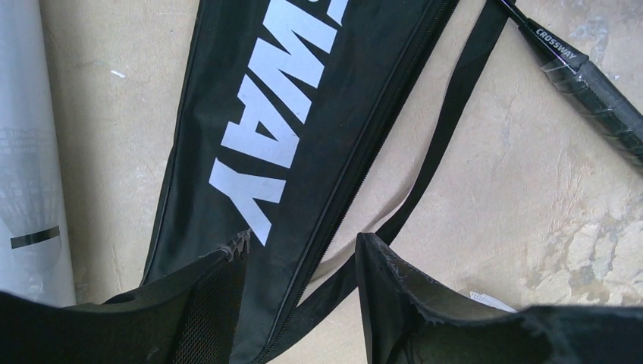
**If a scanner read the photo column by column starting from the right, which would it reach first: the black strap at (329, 295) or the white tube at (36, 278)?
A: the black strap
B: the white tube**
A

**If you read the photo like a line of Hebrew text, does the white tube at (36, 278) come after or before the middle?
A: before
B: after**
B

